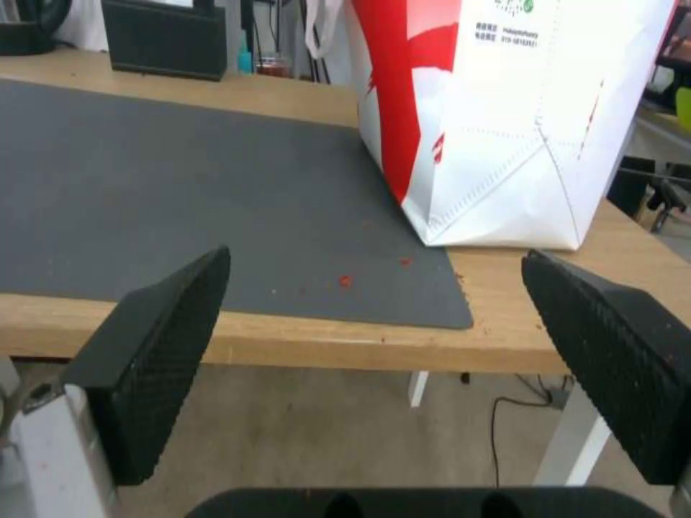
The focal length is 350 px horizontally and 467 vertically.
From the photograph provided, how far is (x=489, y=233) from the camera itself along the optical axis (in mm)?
325

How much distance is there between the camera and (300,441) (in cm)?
106.8

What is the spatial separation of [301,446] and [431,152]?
930 millimetres

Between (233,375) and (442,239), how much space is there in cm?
104.6

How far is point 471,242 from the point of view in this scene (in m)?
0.325

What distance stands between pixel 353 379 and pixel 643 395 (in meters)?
1.237

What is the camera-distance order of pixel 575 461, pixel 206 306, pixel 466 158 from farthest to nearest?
1. pixel 575 461
2. pixel 466 158
3. pixel 206 306

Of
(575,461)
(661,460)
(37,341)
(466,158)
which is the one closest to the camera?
(661,460)

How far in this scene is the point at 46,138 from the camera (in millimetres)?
399

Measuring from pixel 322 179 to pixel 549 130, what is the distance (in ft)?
0.770

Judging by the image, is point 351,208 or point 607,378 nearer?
point 607,378

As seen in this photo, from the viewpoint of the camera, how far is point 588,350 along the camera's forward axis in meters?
0.089

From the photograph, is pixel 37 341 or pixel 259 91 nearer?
pixel 37 341

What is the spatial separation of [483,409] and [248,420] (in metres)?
0.841

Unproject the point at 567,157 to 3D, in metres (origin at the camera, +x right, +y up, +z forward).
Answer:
(0.201, 0.069, 0.315)

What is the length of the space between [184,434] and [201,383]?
155 mm

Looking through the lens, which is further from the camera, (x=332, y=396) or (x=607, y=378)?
(x=332, y=396)

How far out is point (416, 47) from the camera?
294 mm

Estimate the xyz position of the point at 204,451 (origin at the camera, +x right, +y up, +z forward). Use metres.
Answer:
(-0.419, -0.420, 0.995)

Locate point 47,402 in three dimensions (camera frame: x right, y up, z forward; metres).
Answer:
(-0.055, -0.020, 0.062)

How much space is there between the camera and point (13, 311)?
21.5cm

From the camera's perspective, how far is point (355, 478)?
1.021 metres

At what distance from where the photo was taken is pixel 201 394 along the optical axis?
112.0 cm
